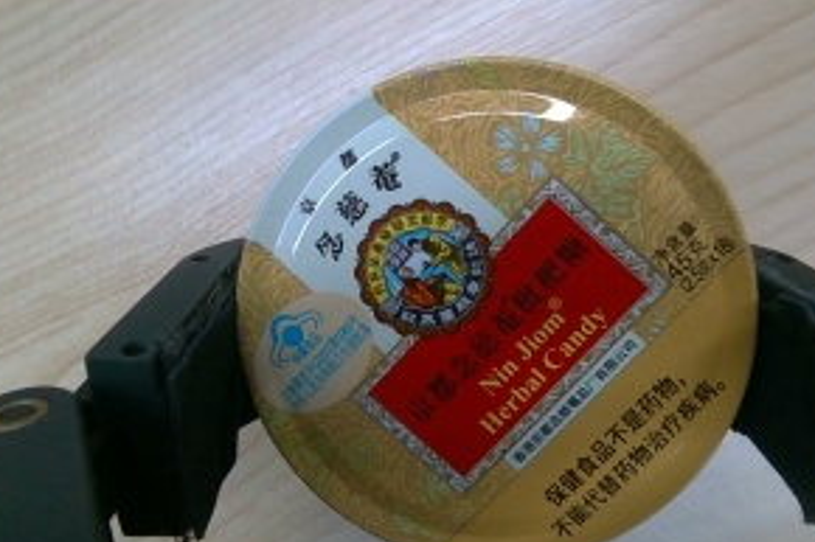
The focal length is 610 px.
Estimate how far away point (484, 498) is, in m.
0.08
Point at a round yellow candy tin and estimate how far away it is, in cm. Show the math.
Location: (498, 301)
Opposite edges: (240, 311), (754, 311)
Size in pixels = 754 - 240 = 514 px
Actual size ~ 6.2 cm
Depth = focal length * actual size / size in pixels = 610 * 6.2 / 514 = 7.4 cm
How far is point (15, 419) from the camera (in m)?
0.07
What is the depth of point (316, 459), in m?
0.08
